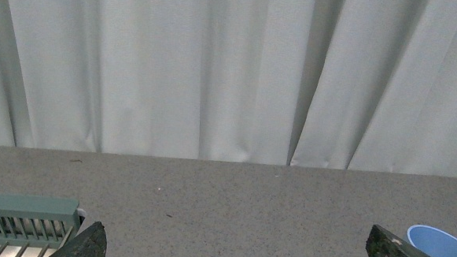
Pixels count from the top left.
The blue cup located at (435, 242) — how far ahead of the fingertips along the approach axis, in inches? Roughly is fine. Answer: roughly 8in
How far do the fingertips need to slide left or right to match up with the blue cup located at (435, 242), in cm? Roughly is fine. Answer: right by 27cm
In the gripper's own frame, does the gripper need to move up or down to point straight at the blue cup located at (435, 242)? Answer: down
